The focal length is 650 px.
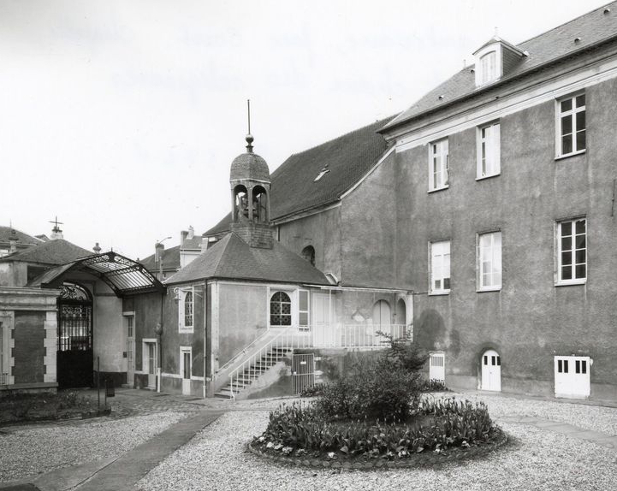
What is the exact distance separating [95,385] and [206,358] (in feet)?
29.4

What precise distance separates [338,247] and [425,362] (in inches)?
236

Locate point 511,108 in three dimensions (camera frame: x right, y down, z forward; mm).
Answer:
(6918, -4684, 21889)

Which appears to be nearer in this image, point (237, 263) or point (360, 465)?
point (360, 465)

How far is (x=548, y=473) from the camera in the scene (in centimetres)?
960

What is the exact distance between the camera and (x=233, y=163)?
91.1 feet

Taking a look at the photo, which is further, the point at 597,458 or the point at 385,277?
the point at 385,277

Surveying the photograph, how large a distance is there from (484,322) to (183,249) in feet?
128

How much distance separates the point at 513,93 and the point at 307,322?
11.5m

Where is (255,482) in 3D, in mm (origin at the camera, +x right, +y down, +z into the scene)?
(-770, 3462, 9617)

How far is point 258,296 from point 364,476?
15.2 metres

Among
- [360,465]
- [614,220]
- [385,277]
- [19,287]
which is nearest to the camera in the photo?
[360,465]

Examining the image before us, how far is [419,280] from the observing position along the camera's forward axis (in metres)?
25.3

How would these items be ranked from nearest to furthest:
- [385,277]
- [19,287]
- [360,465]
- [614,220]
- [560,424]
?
[360,465], [560,424], [614,220], [19,287], [385,277]

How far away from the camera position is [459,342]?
23.2 m

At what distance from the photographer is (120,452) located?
1257 centimetres

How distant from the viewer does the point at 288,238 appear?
3049cm

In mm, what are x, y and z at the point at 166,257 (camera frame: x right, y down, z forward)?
(-13660, 1183, 63271)

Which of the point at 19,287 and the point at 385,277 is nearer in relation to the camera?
the point at 19,287

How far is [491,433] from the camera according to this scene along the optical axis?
1139 centimetres

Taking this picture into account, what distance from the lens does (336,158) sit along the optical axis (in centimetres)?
3263

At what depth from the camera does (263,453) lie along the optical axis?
1112 cm

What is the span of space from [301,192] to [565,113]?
14310 mm
